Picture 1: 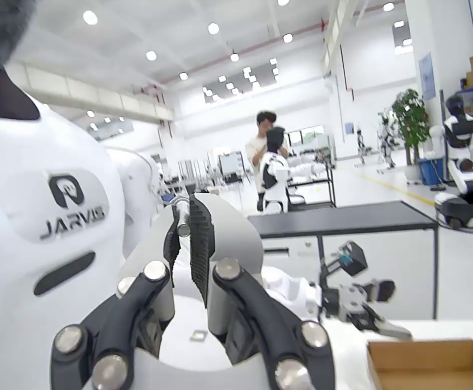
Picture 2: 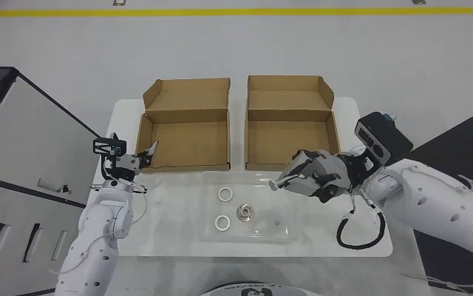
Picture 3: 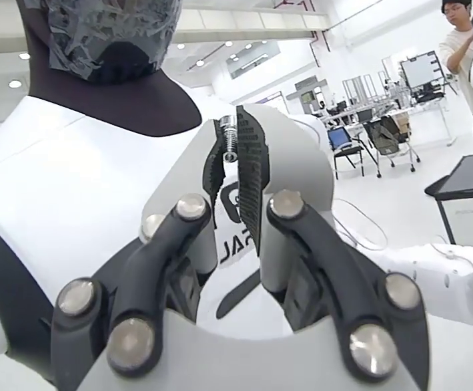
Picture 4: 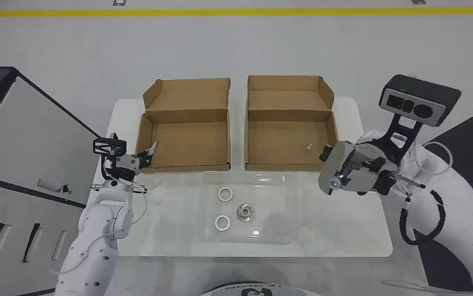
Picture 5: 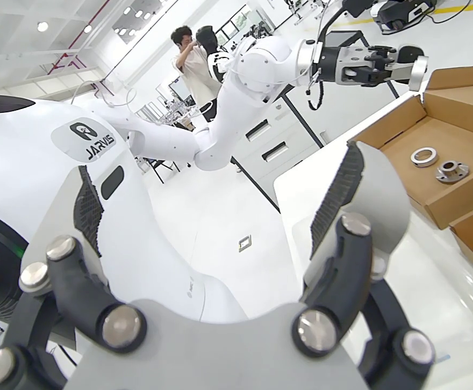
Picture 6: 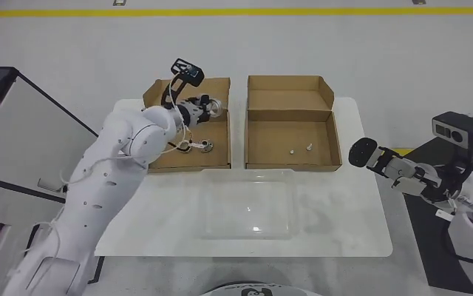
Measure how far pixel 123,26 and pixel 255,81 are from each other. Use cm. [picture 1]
322cm
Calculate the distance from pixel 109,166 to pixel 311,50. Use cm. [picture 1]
672cm
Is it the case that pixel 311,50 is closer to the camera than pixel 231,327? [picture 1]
no
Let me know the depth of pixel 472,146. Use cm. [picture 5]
52cm
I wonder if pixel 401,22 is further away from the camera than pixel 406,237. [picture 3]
yes
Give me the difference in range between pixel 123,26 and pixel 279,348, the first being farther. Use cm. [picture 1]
404cm
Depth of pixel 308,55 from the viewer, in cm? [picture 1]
590cm
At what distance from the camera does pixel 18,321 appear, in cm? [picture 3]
23cm
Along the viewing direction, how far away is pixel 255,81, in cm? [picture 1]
628cm
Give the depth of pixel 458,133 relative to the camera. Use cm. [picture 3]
386cm
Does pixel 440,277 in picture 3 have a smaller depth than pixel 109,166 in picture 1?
no
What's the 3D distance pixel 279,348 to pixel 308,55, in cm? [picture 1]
687cm
